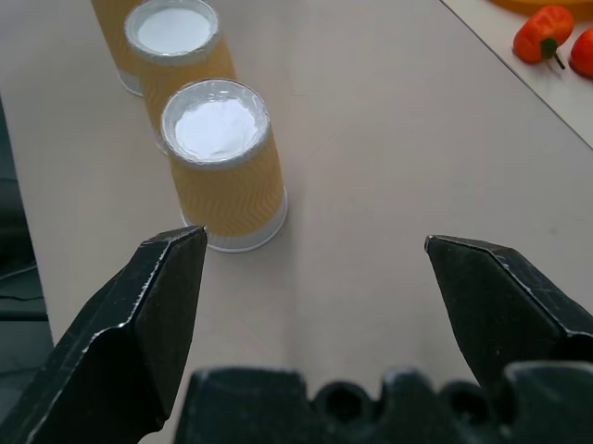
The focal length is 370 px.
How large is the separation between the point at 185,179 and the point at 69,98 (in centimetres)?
17.3

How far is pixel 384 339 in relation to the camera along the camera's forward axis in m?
0.214

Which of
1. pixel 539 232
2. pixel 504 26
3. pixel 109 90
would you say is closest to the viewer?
pixel 539 232

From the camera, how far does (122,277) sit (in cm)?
6.5

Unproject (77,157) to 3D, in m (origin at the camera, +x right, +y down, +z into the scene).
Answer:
(-0.153, -0.045, 0.259)

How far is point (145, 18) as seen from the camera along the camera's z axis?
0.207m

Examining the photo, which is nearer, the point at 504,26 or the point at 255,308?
the point at 255,308

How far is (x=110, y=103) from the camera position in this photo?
28.1 centimetres

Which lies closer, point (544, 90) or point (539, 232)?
point (539, 232)

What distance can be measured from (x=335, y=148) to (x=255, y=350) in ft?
0.499

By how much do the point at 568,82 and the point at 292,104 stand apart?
9.41 inches

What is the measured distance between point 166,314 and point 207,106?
136 millimetres

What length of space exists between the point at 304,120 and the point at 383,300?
0.146m

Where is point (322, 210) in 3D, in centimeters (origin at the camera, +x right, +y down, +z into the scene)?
(2.1, -0.7, 25.0)

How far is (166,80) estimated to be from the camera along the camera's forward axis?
20.2 cm

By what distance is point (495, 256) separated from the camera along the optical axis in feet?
0.240

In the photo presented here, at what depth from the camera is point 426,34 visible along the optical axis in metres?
0.333

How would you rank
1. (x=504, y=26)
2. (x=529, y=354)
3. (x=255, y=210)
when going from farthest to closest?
(x=504, y=26)
(x=255, y=210)
(x=529, y=354)

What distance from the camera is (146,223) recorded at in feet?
0.787

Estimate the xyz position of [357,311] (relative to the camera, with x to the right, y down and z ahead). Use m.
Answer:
(0.039, 0.055, 0.221)

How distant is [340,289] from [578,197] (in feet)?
0.620

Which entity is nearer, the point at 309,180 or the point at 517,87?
the point at 309,180

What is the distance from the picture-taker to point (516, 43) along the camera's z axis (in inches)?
12.45
